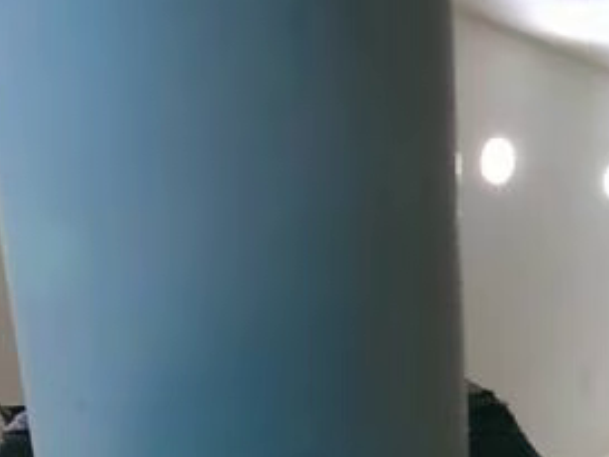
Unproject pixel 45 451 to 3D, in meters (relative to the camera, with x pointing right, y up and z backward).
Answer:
(-0.017, -0.015, -0.059)

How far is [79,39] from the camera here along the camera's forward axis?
0.055 meters

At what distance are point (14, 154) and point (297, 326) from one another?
0.021 metres

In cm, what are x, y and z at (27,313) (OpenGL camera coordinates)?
(-1.8, -0.6, -5.9)

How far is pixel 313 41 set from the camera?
0.055m

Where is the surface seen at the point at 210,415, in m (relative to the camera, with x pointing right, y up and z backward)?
(-0.006, -0.011, -0.054)

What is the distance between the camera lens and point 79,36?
0.179ft

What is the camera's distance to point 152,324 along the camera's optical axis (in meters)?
0.055

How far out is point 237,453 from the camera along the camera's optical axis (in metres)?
0.054

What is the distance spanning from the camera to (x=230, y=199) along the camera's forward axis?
5.4 cm

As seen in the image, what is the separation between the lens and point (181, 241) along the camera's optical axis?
0.054m

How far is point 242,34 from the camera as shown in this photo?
54 mm

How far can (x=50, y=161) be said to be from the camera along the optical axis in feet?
0.184
